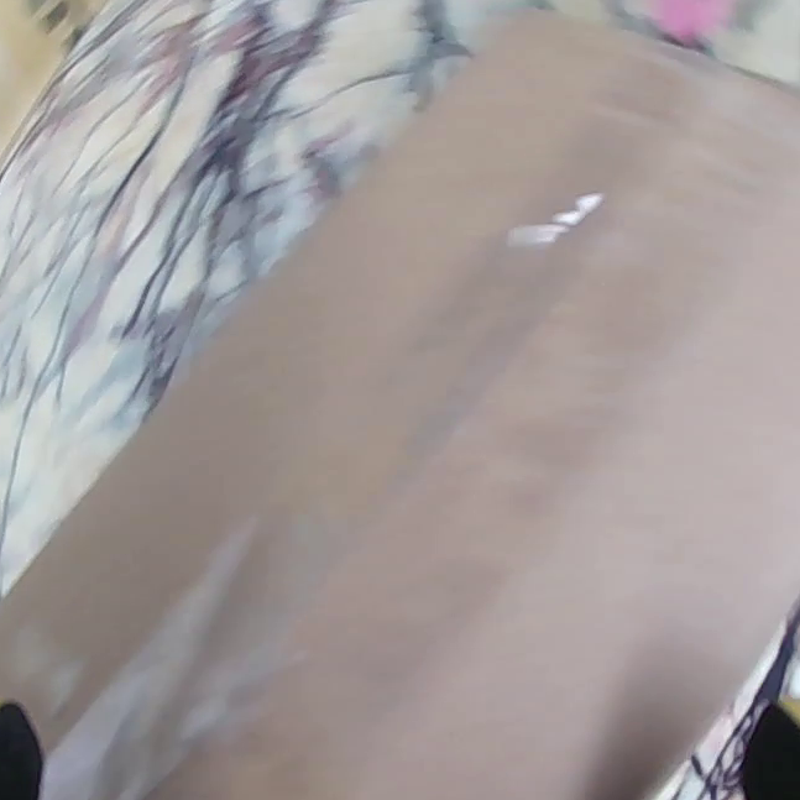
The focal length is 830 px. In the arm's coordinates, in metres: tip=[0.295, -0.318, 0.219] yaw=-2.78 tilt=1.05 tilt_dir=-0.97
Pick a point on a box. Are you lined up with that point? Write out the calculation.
Box: pixel (466, 485)
Going straight down, the gripper lands at: (443, 744)
Error right in the picture ≈ 0.007 m
Error up in the picture ≈ 0.044 m
Picture right, in the arm's axes = (cos(yaw), sin(yaw)) = (cos(-2.78), sin(-2.78)) = (-0.935, -0.354)
Picture up, in the arm's axes = (-sin(yaw), cos(yaw)) = (0.354, -0.935)
Move = error right * picture right + error up * picture up = 0.007 * (-0.935, -0.354) + 0.044 * (0.354, -0.935) = (0.009, -0.044) m
Goal = tip + move = (0.295, -0.318) + (0.009, -0.044) = (0.304, -0.362) m
Length of the move = sqrt(0.009^2 + (-0.044)^2) = 0.045 m
Lined up (within 0.02 m)? 0.045 >= 0.02, so no
